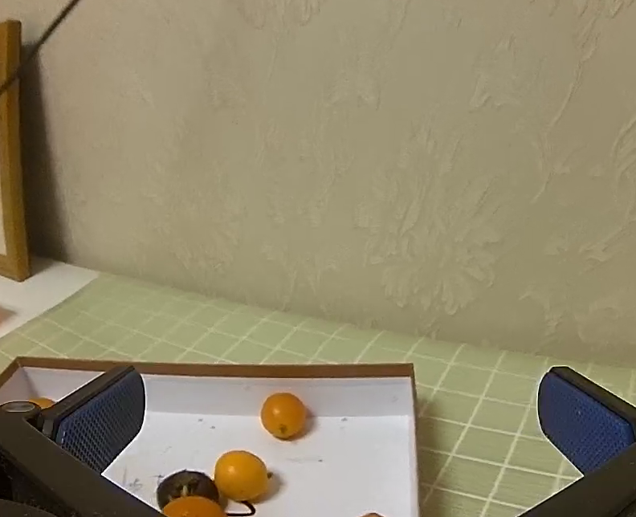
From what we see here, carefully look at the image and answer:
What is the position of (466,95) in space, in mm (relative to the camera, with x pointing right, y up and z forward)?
(119, 130, 459)

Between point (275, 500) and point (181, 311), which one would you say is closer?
point (275, 500)

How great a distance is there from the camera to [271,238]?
61.0 cm

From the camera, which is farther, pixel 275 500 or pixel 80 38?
pixel 80 38

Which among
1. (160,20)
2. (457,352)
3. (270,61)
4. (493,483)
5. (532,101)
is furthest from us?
(160,20)

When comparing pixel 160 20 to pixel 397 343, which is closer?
pixel 397 343

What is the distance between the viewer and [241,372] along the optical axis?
1.438 ft

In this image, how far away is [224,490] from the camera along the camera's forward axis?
352 millimetres

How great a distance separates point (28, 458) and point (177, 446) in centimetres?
36.1

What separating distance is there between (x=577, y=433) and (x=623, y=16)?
1.239 feet

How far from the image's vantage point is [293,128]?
0.552m

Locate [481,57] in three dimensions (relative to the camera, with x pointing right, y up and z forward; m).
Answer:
(0.128, 0.158, 0.442)

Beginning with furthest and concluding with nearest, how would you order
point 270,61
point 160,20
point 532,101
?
point 160,20 → point 270,61 → point 532,101

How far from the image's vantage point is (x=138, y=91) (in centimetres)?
63.4

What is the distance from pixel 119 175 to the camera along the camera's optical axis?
2.280 ft

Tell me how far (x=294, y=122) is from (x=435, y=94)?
14.1 centimetres

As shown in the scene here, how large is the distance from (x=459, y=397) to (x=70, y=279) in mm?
516

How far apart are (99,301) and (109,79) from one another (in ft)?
0.840

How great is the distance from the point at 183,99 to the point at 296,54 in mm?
149

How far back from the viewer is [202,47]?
57.1 centimetres

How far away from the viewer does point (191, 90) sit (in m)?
0.596

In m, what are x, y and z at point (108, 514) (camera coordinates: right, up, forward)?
(-0.026, -0.032, 0.066)

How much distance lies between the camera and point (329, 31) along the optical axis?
49.8 cm
